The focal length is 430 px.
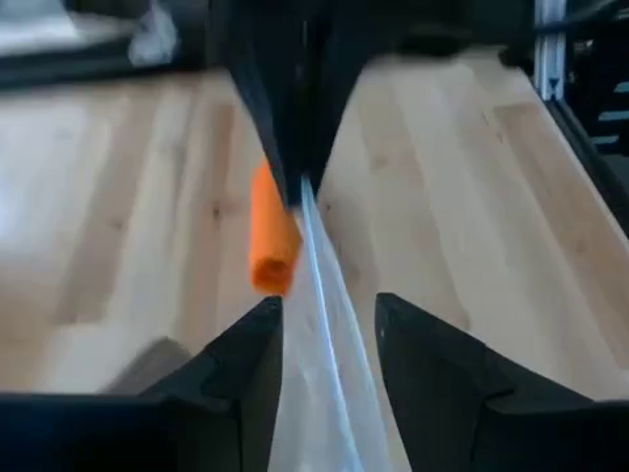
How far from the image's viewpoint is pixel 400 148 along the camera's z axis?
1.355 feet

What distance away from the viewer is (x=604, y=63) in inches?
20.62

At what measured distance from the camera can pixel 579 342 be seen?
0.29 metres

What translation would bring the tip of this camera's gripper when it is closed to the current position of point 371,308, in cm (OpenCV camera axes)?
(3.8, 3.3, 20.3)

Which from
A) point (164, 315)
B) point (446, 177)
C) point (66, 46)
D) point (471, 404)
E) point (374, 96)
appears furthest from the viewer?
point (66, 46)

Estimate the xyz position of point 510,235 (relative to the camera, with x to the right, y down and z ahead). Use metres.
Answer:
(0.155, 0.000, 0.347)

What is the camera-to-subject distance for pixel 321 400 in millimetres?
272

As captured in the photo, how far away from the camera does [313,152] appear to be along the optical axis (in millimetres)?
171

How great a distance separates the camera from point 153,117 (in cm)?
46.0

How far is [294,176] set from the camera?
0.17 metres

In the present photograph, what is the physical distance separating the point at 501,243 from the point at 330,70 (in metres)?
0.24

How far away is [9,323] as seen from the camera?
31.4cm

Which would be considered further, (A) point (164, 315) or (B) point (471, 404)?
(A) point (164, 315)

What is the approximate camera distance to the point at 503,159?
1.307 feet

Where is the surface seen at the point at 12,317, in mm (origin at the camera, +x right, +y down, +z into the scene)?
(-238, 65, 316)

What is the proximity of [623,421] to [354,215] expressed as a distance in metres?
0.33

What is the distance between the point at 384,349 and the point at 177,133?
403 millimetres

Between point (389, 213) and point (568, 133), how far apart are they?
197 mm

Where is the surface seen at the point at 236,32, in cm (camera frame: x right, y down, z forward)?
(-2.7, -7.1, 14.6)

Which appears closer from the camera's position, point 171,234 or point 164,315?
point 164,315

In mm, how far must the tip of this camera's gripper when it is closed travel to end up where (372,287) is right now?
218

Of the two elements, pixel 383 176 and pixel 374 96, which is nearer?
pixel 383 176

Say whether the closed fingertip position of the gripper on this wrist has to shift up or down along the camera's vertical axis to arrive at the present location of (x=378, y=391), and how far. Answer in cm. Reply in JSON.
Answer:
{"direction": "down", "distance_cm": 8.1}

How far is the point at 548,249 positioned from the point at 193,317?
27.6 centimetres

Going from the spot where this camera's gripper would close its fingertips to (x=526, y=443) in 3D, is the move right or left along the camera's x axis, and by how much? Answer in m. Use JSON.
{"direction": "right", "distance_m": 0.022}

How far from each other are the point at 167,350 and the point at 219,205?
13.9 centimetres

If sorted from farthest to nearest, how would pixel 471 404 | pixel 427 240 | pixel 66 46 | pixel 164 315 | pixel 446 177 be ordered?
1. pixel 66 46
2. pixel 446 177
3. pixel 427 240
4. pixel 164 315
5. pixel 471 404
